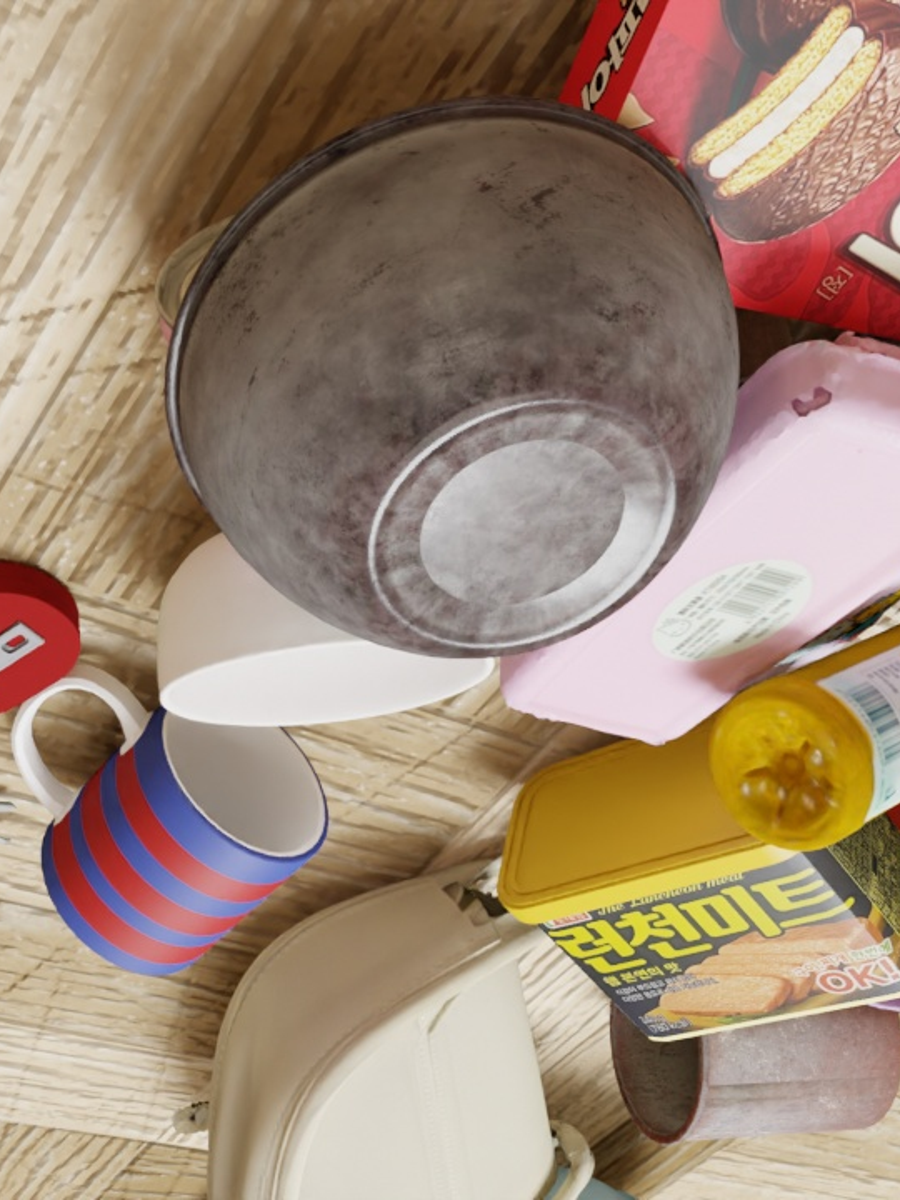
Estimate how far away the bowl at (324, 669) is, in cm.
48.4
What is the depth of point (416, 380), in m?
0.332
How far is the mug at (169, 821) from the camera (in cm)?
54.8
